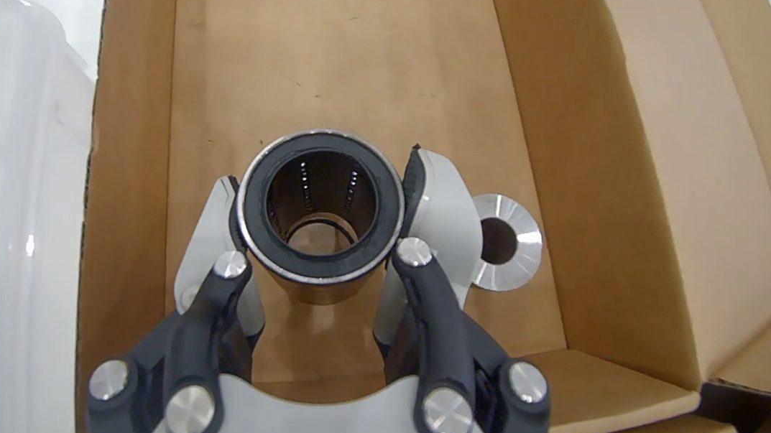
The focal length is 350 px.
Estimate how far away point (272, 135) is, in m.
0.193
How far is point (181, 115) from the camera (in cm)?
19.3
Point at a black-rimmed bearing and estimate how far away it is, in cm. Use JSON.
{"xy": [321, 264], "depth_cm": 10.0}
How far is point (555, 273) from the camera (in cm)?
17.9
